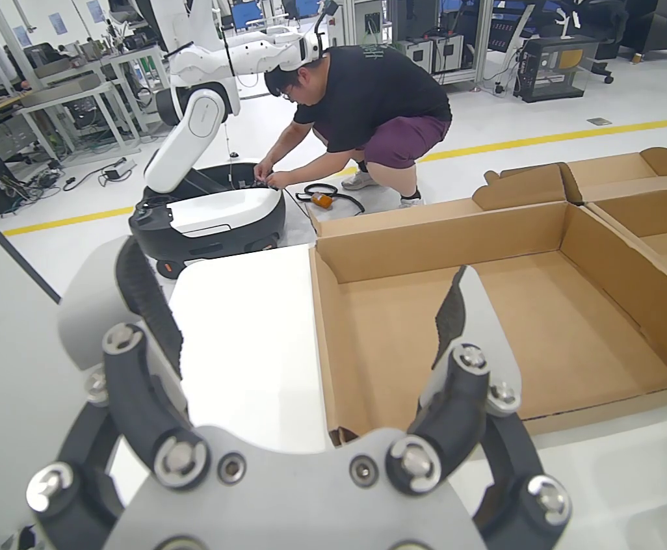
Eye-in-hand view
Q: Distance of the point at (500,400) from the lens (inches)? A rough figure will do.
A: Roughly 3in.
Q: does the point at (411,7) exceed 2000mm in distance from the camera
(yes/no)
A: Yes
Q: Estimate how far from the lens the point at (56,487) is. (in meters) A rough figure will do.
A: Its depth is about 0.06m.
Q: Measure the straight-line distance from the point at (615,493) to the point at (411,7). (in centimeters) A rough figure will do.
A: It comes to 374cm.
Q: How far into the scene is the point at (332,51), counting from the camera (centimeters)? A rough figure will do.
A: Approximately 109cm.
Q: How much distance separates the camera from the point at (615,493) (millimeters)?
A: Its depth is about 237mm.
